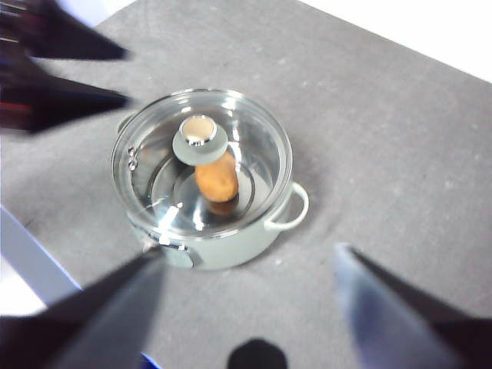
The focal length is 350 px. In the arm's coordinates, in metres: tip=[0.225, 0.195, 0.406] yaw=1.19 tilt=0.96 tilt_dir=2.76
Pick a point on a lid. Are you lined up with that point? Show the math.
Lid: at (164, 203)
Where the gripper would land if lowered straight down: (246, 366)
Error right in the image ≈ -0.132 m
Error up in the image ≈ 0.222 m
Image right, in the arm's axes = (cos(yaw), sin(yaw)) = (cos(1.19), sin(1.19)) = (0.372, 0.928)
Image up, in the arm's axes = (-sin(yaw), cos(yaw)) = (-0.928, 0.372)
Move = error right · image right + error up · image up = -0.132 · (0.372, 0.928) + 0.222 · (-0.928, 0.372) = (-0.255, -0.040) m
New position = tip + move = (0.225, 0.195) + (-0.255, -0.040) = (-0.030, 0.155) m
Distance to move = √((-0.255)² + (-0.040)²) = 0.258 m
Lined up (within 0.02 m)? 0.258 ≥ 0.02, so no
